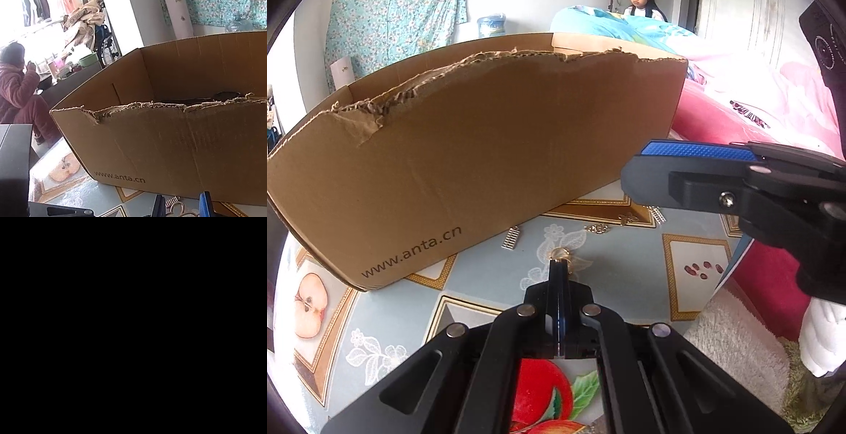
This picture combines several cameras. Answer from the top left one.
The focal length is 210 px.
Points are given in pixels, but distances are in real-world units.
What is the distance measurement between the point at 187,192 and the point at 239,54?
0.744ft

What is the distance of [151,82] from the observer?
40.3cm

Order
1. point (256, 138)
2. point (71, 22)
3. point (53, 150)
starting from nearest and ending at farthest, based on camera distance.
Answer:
point (256, 138)
point (53, 150)
point (71, 22)

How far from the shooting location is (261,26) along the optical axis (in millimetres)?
1706

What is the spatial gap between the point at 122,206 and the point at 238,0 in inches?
85.03

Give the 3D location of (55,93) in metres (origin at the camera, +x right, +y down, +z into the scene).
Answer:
(-0.587, -0.126, 1.536)

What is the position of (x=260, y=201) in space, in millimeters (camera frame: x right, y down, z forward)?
(111, 80, 150)

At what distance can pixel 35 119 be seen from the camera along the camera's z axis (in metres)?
1.312

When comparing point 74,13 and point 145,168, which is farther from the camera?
point 74,13

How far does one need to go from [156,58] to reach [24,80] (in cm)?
120.2

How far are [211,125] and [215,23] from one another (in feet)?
7.177

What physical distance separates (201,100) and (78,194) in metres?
0.244

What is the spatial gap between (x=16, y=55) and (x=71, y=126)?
1413 mm

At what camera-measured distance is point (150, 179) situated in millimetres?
207

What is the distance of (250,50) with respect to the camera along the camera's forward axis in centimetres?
28.3

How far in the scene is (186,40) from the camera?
1.093 feet

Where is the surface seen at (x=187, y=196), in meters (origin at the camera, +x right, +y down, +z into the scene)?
(0.052, 0.087, 0.194)

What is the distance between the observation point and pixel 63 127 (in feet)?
0.765

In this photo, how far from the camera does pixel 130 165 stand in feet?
0.686

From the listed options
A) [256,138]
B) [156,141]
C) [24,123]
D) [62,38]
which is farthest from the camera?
[62,38]

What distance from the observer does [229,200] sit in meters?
0.168

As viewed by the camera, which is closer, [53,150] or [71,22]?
[53,150]

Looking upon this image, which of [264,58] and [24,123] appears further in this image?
[24,123]
